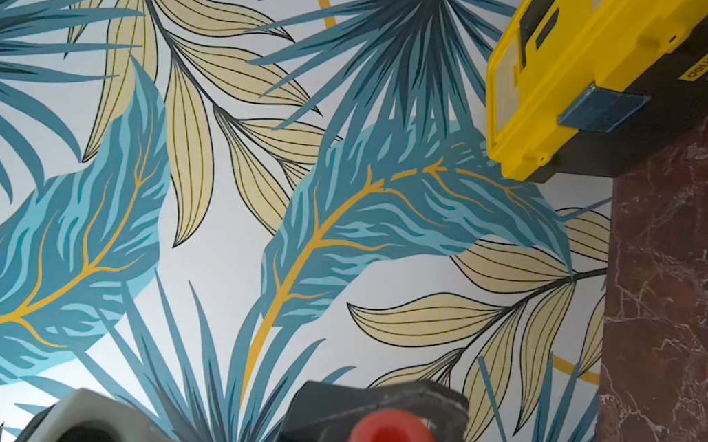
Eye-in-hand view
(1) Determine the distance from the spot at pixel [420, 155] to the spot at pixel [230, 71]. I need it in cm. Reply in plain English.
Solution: Just about 28.0 cm.
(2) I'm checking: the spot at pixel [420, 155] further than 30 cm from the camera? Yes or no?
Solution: yes
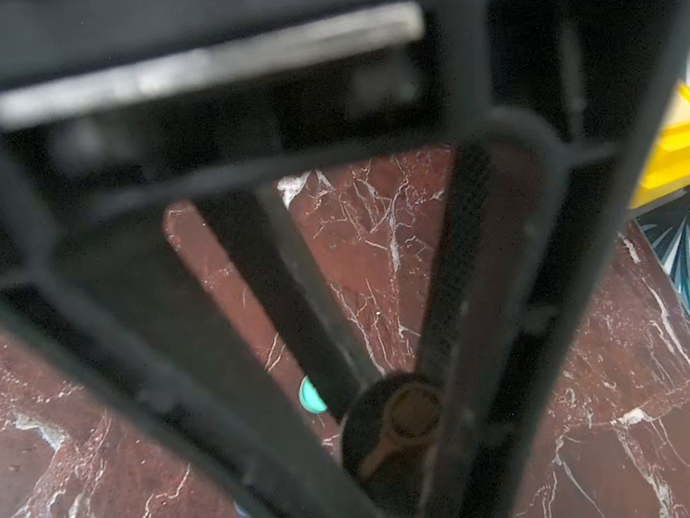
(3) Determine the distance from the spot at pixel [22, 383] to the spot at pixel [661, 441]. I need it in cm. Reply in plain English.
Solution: Just about 50.6 cm.
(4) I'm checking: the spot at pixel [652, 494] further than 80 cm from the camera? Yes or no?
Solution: no
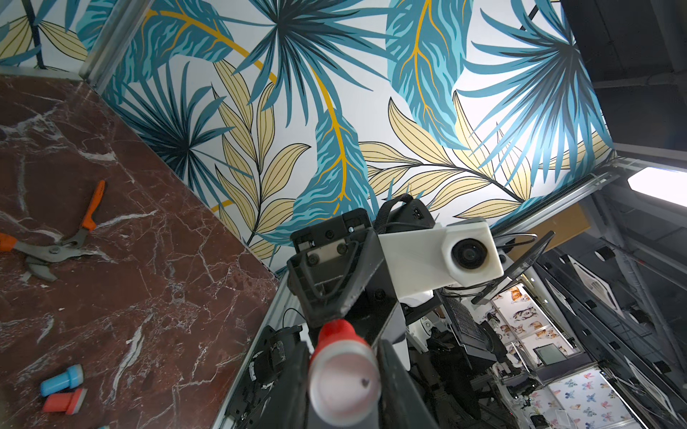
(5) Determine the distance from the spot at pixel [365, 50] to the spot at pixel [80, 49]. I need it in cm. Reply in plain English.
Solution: Just about 69.1 cm.
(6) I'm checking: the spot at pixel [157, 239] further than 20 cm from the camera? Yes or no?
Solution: yes
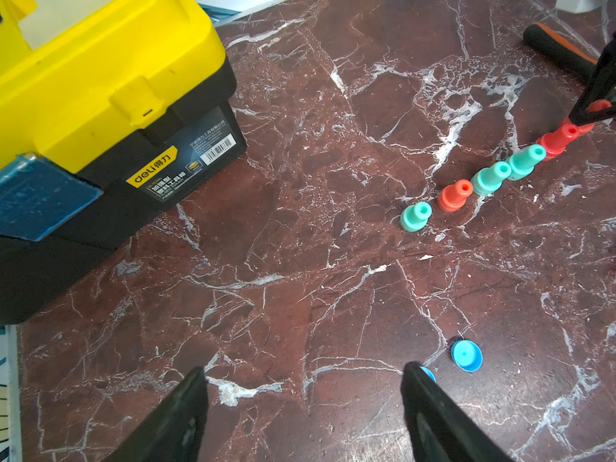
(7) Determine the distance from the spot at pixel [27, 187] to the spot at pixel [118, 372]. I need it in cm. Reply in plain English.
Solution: Just about 20.2 cm.
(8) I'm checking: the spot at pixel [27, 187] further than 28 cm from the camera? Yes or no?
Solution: no
